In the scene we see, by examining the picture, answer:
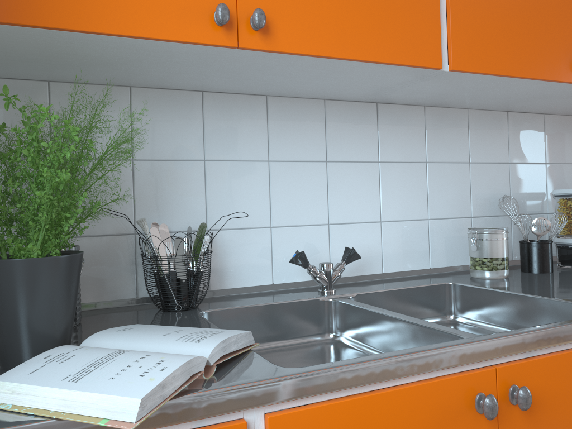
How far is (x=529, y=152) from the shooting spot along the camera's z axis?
5.92ft

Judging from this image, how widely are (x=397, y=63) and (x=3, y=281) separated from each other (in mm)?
906

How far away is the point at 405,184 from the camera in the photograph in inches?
62.3

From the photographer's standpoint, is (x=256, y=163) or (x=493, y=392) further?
(x=256, y=163)

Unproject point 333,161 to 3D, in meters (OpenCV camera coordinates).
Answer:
(0.19, -0.14, 1.48)

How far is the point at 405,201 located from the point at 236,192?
570mm

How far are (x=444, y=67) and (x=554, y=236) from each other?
28.3 inches

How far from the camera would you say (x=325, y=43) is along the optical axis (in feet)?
3.47

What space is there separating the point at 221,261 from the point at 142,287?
0.22 meters

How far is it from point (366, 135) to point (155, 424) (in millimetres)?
1134

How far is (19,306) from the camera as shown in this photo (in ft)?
2.34

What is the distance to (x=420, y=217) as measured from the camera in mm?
1604

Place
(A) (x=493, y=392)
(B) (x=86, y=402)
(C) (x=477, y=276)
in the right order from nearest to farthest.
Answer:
(B) (x=86, y=402) < (A) (x=493, y=392) < (C) (x=477, y=276)

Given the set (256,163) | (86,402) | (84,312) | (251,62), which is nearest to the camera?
(86,402)

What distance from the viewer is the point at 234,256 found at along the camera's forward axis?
135 centimetres

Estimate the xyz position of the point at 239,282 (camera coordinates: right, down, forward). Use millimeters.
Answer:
(-85, 201, 1353)

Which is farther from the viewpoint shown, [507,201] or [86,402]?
[507,201]

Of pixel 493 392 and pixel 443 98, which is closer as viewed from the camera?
pixel 493 392

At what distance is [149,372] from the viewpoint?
598 millimetres

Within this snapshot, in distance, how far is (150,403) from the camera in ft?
1.81

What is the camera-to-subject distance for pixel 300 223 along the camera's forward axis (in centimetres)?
143

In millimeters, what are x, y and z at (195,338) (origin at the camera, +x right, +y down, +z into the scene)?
(-112, 192, 734)

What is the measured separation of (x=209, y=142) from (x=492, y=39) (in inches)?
30.4
